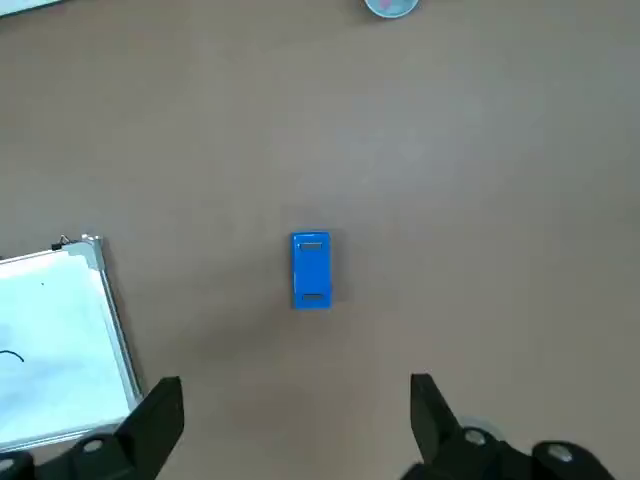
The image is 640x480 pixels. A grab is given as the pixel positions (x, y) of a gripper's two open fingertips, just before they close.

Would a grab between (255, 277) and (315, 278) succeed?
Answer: No

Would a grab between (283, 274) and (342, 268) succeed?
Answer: Yes

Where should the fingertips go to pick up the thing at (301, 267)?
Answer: [[288, 268], [337, 268]]

